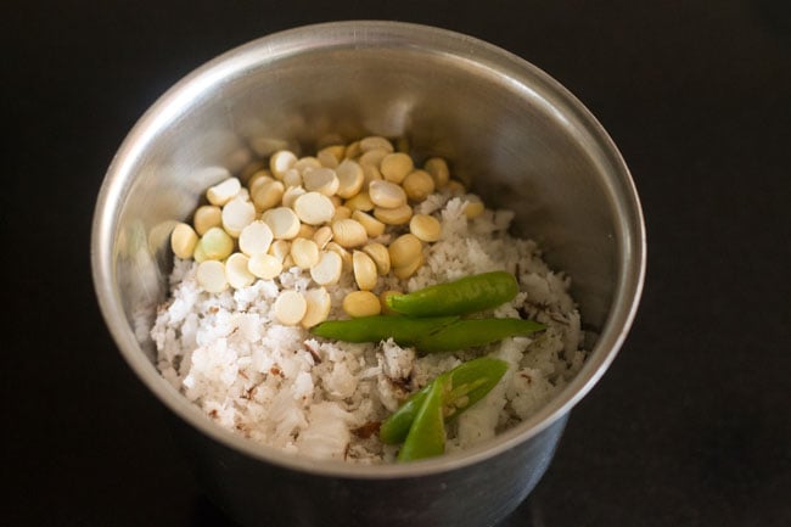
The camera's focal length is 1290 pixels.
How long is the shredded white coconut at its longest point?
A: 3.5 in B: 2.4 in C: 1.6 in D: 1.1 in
A
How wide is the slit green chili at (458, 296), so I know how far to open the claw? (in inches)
0.3 in
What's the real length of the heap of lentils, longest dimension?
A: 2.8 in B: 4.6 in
A
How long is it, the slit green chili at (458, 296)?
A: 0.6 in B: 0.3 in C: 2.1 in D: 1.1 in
D
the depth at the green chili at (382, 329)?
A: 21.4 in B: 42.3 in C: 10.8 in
C
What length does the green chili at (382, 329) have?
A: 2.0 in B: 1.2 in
B
